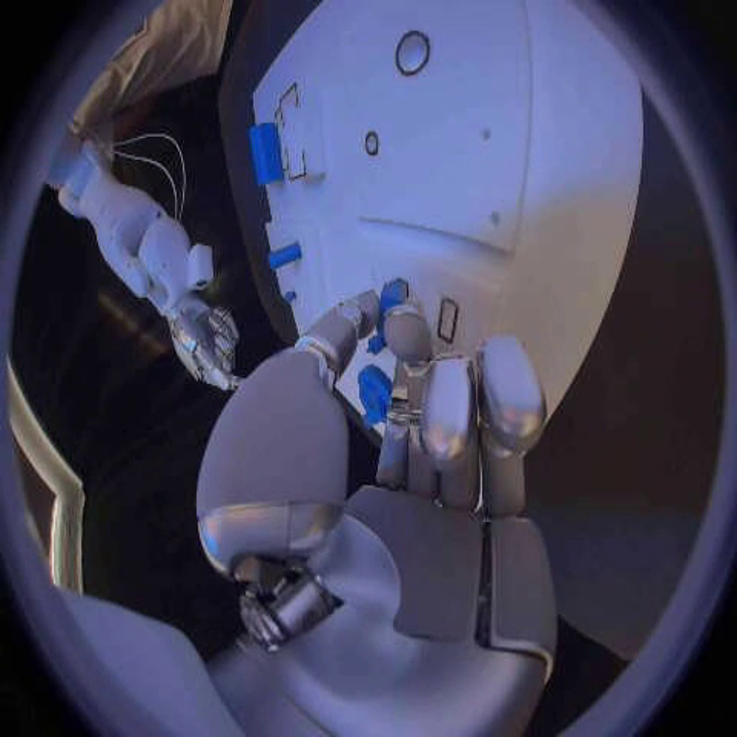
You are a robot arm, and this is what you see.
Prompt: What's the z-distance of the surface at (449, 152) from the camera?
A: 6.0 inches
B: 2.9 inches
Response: B

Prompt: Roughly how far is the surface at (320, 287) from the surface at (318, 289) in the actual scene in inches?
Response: 0.2 inches.

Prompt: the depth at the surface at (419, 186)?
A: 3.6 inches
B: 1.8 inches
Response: A

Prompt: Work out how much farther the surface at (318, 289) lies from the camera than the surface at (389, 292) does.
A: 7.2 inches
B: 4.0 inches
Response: B

